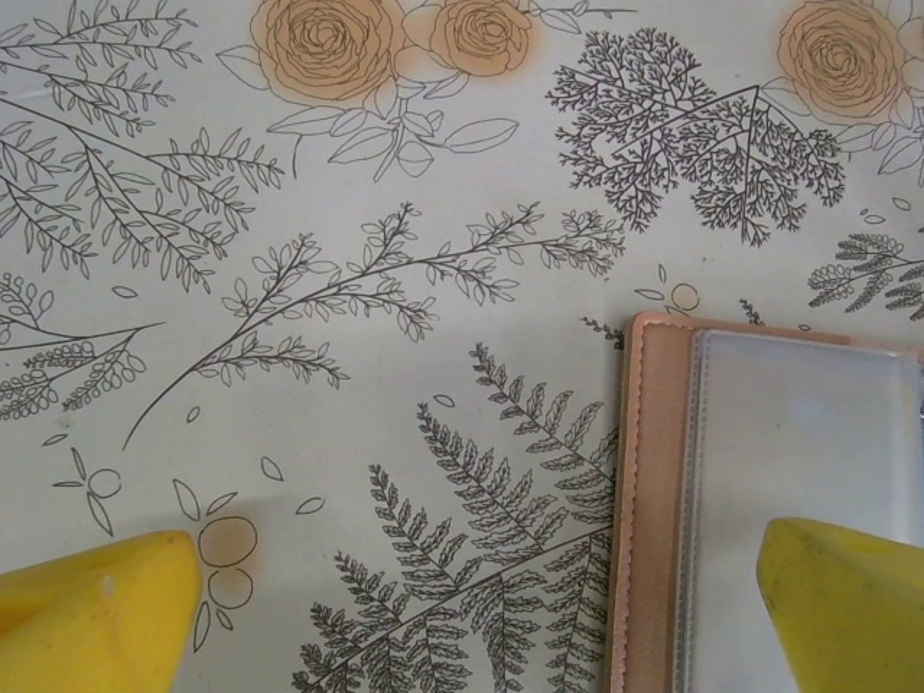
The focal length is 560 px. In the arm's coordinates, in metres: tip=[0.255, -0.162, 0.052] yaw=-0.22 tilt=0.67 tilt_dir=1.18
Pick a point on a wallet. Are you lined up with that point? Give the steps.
Wallet: at (755, 425)
Where the gripper would land if lowered vertically: (455, 528)
Offset right in the picture ≈ 0.077 m
Offset up in the picture ≈ 0.023 m
Picture right, in the arm's axes = (cos(yaw), sin(yaw)) = (cos(-0.22), sin(-0.22)) = (0.976, -0.218)
Picture up, in the arm's axes = (-sin(yaw), cos(yaw)) = (0.218, 0.976)
Move = offset right * picture right + offset up * picture up = 0.077 * (0.976, -0.218) + 0.023 * (0.218, 0.976) = (0.080, 0.006) m
Goal = tip + move = (0.255, -0.162) + (0.080, 0.006) = (0.335, -0.156) m
Length of the move = sqrt(0.080^2 + 0.006^2) = 0.080 m
Lined up (within 0.02 m)? 0.080 >= 0.02, so no
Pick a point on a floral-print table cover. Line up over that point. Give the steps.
Floral-print table cover: at (332, 249)
Where the gripper would land if lowered vertically: (455, 528)
Offset right in the picture ≈ -0.029 m
Offset up in the picture ≈ 0.067 m
Picture right, in the arm's axes = (cos(yaw), sin(yaw)) = (cos(-0.22), sin(-0.22)) = (0.976, -0.218)
Picture up, in the arm's axes = (-sin(yaw), cos(yaw)) = (0.218, 0.976)
Move = offset right * picture right + offset up * picture up = -0.029 * (0.976, -0.218) + 0.067 * (0.218, 0.976) = (-0.014, 0.072) m
Goal = tip + move = (0.255, -0.162) + (-0.014, 0.072) = (0.241, -0.090) m
Length of the move = sqrt((-0.014)^2 + 0.072^2) = 0.073 m
Lined up already (within 0.02 m)? 0.073 >= 0.02, so no
